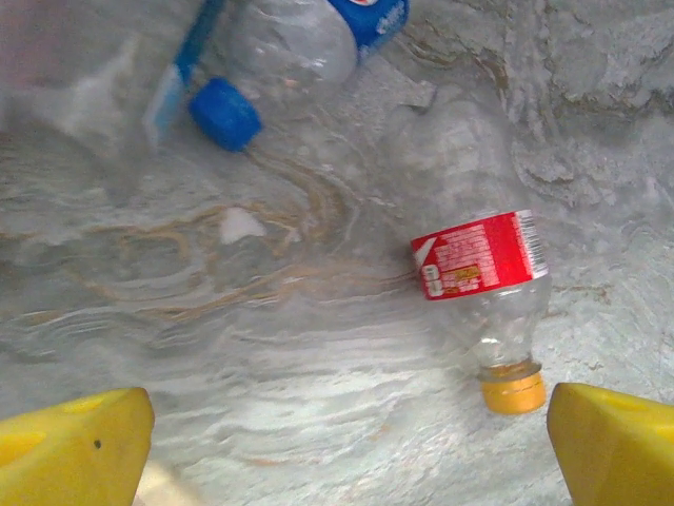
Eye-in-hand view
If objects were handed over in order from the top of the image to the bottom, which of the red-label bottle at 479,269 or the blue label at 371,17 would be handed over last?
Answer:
the red-label bottle
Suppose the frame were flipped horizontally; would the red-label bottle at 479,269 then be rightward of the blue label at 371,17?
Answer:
no
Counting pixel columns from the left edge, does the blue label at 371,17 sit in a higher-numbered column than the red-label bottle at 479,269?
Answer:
no
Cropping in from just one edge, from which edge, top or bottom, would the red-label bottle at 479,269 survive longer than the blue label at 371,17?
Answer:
top
